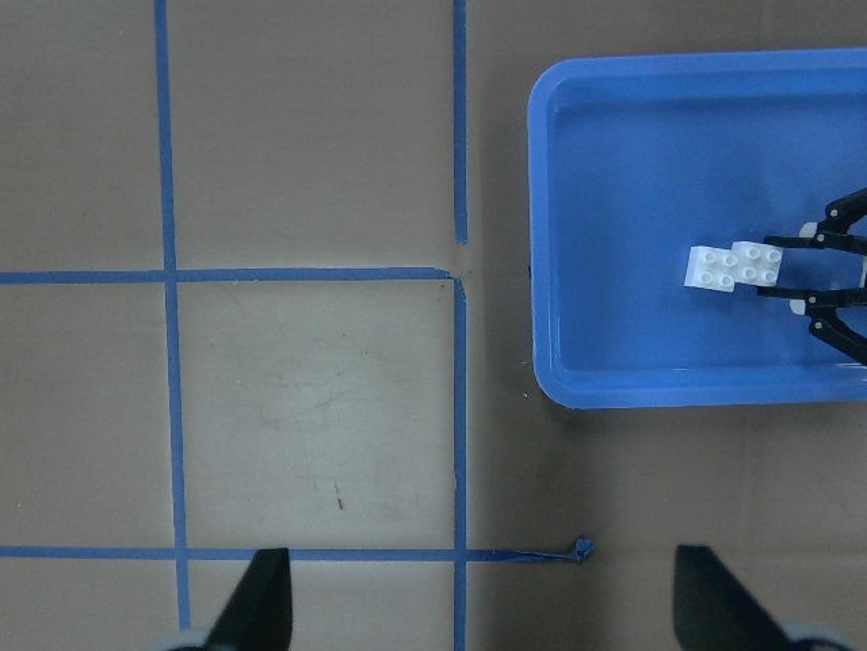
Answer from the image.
The forward distance from the fingertips along the tool axis to the blue tray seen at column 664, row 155 is 363 millimeters.
Relative to the end effector, the blue tray falls on the right.
To face the blue tray head-on, the arm should shift in its camera frame up.
